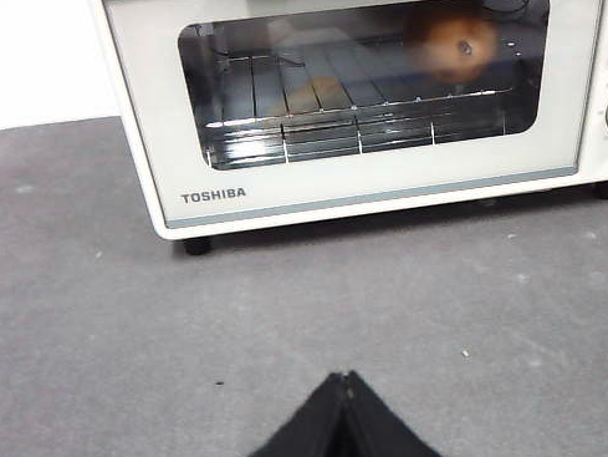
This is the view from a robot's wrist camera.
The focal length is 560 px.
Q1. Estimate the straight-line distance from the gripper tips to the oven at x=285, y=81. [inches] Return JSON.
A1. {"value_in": 10.6}

